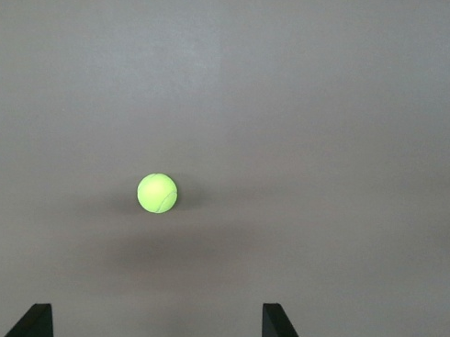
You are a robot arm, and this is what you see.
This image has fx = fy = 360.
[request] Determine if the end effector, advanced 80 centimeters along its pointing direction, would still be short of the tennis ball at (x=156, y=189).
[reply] no
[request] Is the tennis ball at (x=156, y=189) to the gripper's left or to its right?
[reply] Left, as far as I can tell.
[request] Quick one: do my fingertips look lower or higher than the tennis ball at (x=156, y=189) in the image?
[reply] In the image, the fingertips appear lower than the tennis ball at (x=156, y=189).
